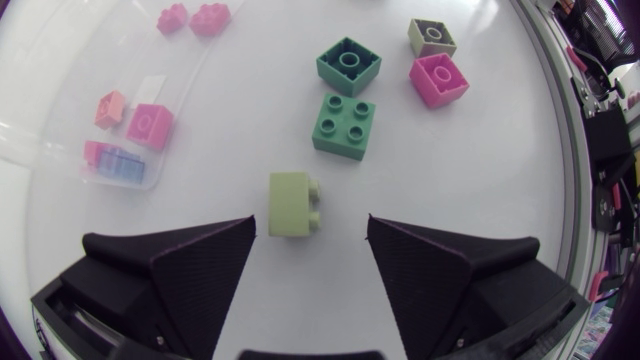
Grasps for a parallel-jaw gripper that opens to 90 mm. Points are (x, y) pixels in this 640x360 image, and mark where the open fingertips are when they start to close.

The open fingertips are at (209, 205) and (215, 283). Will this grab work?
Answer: No

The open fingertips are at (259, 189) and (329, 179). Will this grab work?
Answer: No

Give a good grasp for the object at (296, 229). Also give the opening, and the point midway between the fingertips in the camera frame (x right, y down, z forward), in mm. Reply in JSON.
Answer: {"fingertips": [[283, 269], [313, 148]], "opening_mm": 74, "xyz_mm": [-7, 26, 127]}

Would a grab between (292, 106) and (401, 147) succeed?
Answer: Yes

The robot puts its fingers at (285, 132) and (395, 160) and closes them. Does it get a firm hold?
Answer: Yes

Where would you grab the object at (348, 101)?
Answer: [[303, 119], [385, 141]]

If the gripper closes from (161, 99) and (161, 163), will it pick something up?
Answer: Yes

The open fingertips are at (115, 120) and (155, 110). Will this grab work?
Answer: No

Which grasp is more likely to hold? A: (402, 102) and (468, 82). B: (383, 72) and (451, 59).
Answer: A

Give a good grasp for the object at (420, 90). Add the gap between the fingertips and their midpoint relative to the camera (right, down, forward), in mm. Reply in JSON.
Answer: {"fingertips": [[399, 99], [464, 74]], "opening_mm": 70, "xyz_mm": [92, -58, 142]}

